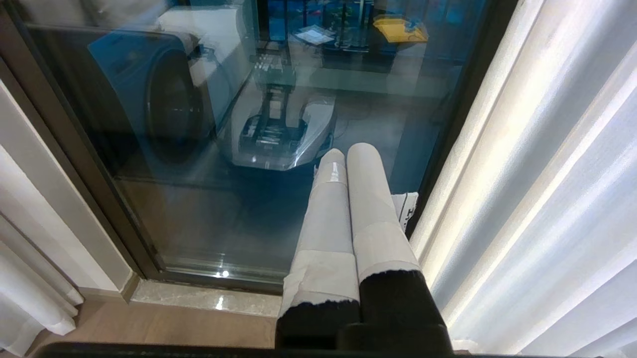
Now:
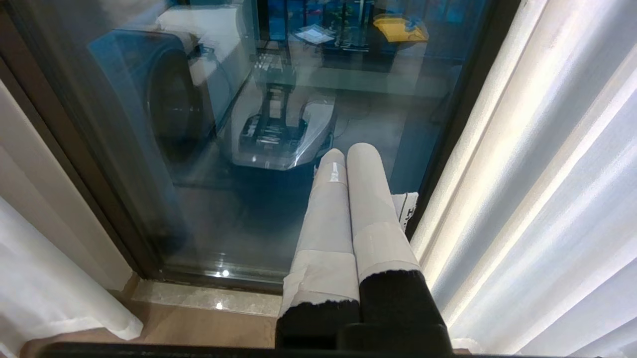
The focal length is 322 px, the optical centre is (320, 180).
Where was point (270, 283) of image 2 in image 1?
[270, 284]
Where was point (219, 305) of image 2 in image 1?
[219, 305]
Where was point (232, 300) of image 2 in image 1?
[232, 300]
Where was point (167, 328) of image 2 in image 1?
[167, 329]
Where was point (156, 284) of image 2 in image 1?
[156, 285]
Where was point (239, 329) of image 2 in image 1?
[239, 330]
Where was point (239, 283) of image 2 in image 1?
[239, 283]
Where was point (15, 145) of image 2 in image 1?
[16, 146]
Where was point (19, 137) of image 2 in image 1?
[20, 137]
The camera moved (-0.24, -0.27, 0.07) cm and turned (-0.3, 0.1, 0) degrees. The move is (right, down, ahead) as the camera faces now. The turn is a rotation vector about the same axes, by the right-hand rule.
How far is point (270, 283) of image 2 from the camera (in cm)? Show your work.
Same point in image 1: (270, 284)
Lens distortion: small
With the camera's turn undone = (270, 284) rotated by (0.3, -0.1, 0) degrees = (270, 282)
Disparity in y = 282 - 283 = -1 px, too small to triangulate
Depth by eye ≈ 123.7 cm
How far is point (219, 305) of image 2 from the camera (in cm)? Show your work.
Same point in image 1: (219, 305)
Lens distortion: small
With the camera's turn undone = (219, 305) rotated by (0.3, -0.1, 0) degrees = (219, 303)
Disparity in y = 303 - 305 = -2 px, too small to triangulate
Depth by eye ≈ 122.0 cm
